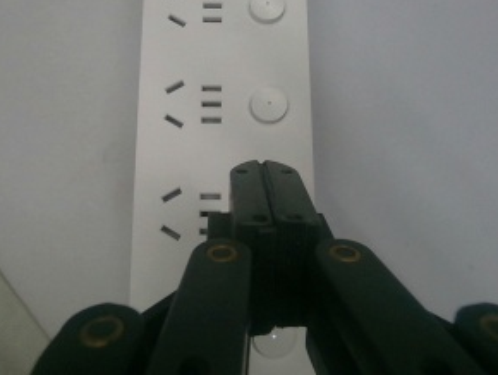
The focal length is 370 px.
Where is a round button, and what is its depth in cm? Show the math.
Position in the image: (268, 104)
Opposite edges: (249, 105), (287, 105)
Size in the image = 287 - 249 = 38 px
Real size ≈ 1.5 cm
Distance from the camera = focal length * real size / size in the image = 370 * 1.5 / 38 = 14.6 cm
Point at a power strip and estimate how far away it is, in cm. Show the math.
Position in the image: (225, 66)
Opposite edges: (138, 132), (311, 139)
Size in the image = sqrt((311 - 138)^2 + (139 - 132)^2) = 173 px
Real size ≈ 6.6 cm
Distance from the camera = focal length * real size / size in the image = 370 * 6.6 / 173 = 14.1 cm
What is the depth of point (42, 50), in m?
0.18
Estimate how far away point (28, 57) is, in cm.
17.8
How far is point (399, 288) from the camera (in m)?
0.06
